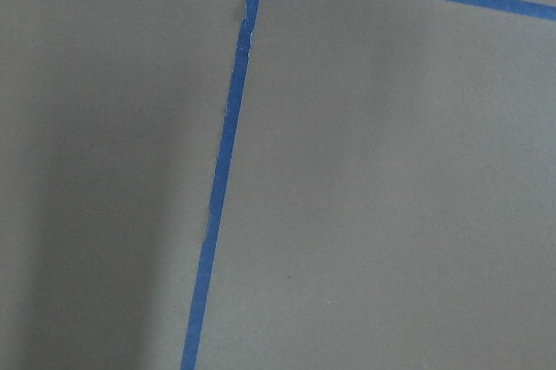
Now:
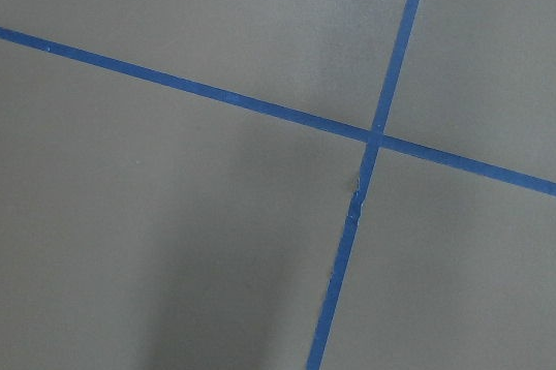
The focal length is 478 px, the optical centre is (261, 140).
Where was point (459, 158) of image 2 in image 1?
out of view
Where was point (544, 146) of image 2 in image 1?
out of view
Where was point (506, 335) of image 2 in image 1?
[407, 149]
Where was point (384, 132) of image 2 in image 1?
out of view
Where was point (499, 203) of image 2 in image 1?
[396, 15]
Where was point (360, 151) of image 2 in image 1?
out of view
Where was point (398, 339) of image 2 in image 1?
[300, 168]
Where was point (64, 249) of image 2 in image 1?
out of view
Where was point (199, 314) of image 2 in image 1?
[89, 172]
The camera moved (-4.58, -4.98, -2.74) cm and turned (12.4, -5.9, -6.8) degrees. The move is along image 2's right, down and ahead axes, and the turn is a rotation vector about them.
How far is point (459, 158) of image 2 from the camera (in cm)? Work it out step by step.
Same point in image 1: out of view, so can't triangulate
Depth ≈ 37.9 cm
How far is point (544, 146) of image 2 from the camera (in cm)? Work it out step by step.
Same point in image 1: out of view, so can't triangulate
Depth ≈ 37.8 cm
